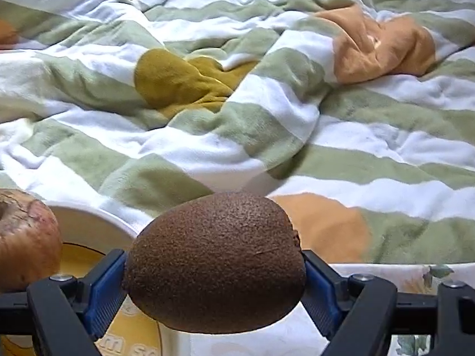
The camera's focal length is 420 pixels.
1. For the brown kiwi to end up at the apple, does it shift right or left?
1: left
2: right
1
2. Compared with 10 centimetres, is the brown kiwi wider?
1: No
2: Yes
1
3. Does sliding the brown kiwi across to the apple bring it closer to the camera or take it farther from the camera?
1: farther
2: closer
1
